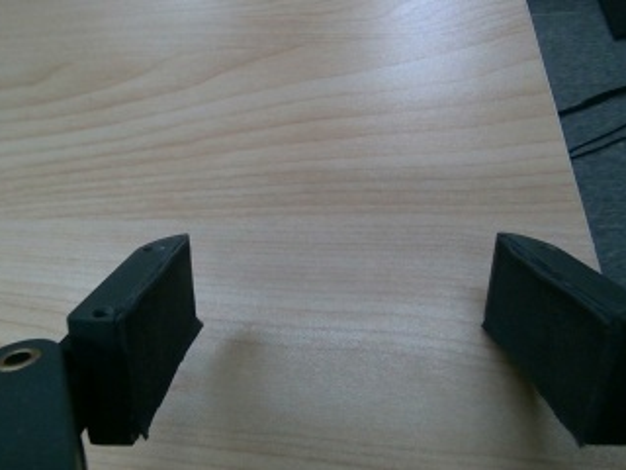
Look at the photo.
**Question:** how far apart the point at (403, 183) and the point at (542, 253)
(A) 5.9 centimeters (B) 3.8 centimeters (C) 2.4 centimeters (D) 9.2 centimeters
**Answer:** (A) 5.9 centimeters

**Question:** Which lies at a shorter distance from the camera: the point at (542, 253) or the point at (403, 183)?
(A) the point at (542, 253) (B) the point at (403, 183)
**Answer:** (A) the point at (542, 253)

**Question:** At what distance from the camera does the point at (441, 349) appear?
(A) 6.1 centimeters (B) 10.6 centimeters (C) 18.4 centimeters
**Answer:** (B) 10.6 centimeters

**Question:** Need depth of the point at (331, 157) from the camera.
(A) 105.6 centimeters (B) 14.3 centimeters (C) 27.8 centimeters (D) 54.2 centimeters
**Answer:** (B) 14.3 centimeters

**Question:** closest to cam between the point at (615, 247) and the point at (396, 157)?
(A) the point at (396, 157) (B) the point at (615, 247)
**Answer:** (A) the point at (396, 157)

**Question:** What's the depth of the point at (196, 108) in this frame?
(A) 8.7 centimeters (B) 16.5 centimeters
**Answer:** (B) 16.5 centimeters

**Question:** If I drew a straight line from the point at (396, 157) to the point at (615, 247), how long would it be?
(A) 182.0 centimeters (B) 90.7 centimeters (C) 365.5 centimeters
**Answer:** (B) 90.7 centimeters

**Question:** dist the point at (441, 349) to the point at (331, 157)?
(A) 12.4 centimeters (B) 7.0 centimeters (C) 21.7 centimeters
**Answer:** (B) 7.0 centimeters

